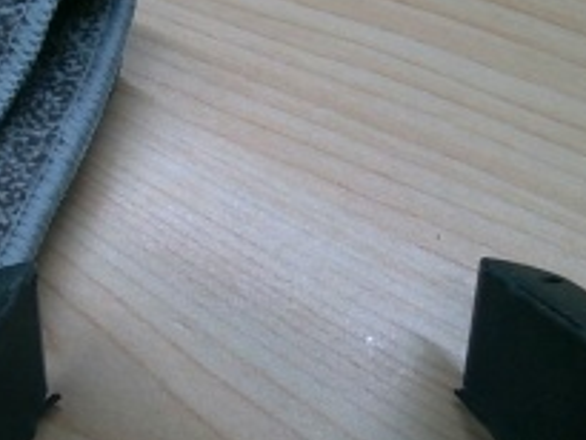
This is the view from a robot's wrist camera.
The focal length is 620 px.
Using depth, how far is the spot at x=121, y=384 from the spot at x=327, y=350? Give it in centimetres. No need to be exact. 4 cm.
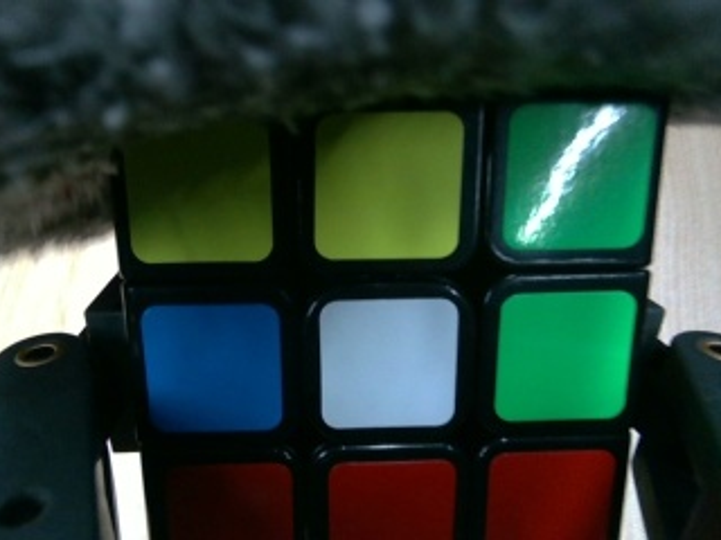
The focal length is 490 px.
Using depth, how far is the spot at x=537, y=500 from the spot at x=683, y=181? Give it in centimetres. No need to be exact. 16 cm.
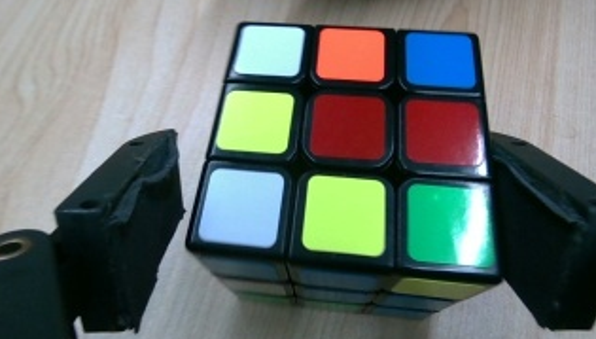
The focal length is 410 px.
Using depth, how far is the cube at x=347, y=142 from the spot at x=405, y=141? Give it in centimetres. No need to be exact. 1 cm.
